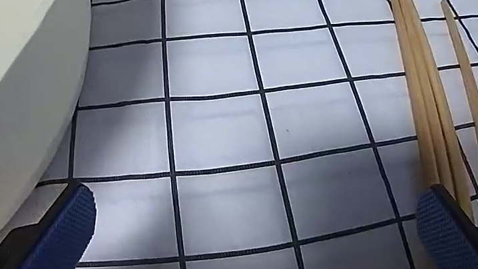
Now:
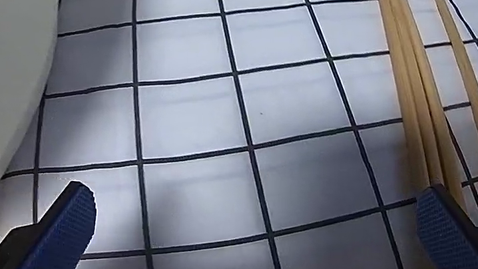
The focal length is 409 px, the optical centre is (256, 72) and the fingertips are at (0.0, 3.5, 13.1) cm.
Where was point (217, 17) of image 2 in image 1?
[243, 36]
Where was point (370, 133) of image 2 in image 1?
[388, 150]
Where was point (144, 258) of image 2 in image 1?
[178, 264]
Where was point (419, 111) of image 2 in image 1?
[432, 129]
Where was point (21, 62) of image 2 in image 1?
[62, 75]
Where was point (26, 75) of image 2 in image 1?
[65, 88]
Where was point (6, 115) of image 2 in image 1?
[46, 126]
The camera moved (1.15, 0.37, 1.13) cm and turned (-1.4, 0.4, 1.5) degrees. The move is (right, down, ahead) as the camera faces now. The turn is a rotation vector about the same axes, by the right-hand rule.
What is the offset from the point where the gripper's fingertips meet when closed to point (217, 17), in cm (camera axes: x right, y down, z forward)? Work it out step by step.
Same point in image 1: (243, 36)
Lens distortion: small
With the camera's turn undone = (243, 36) rotated by (1.4, -0.4, -1.5) degrees = (239, 26)
Parallax in x = 239 − 217 = 22 px
Pixels from centre = 239 − 256 = -17 px
Depth = (focal length × move right − pixels from centre × move ahead) ÷ parallax = (409 × 1.15 − (-17) × 1.13) ÷ 22 = (470.35 − (-19.21)) ÷ 22 = 489.56 ÷ 22 = 22.3 cm
Right of the camera = (x − centre x) × depth ÷ focal length = (217 − 256) × 22.3 ÷ 409 = -2.1 cm
Down from the camera = (y − centre y) × depth ÷ focal length = (17 − 72) × 22.3 ÷ 409 = -3.0 cm
From the fingertips = (right, down, depth) − fingertips = (-2.1, -3.0, 22.3) − (0.0, 3.5, 13.1) = (-2.1, -6.5, 9.2) cm
Between the fingers? no
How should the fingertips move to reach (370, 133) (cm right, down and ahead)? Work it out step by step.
Same point in image 1: (388, 150)
Lens distortion: too large to triangulate
Estimated depth ≈ 17.6 cm
Right of the camera ≈ 5.1 cm
Down from the camera ≈ 2.7 cm
From the fingertips = (right, down, depth) − fingertips = (5.1, 2.7, 17.6) − (0.0, 3.5, 13.1) = (5.1, -0.8, 4.5) cm
Between the fingers? no
